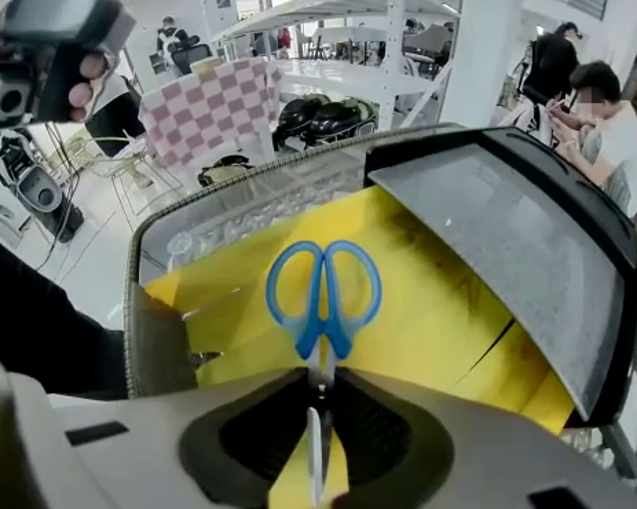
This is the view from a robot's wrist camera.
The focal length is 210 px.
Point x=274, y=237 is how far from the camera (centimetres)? 14.4 cm
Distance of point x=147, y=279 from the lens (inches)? 7.6 in
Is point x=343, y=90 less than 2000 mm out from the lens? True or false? True
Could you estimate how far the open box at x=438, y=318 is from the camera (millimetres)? 135 mm
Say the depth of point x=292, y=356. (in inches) 5.0 in
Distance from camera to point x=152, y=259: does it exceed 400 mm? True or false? False
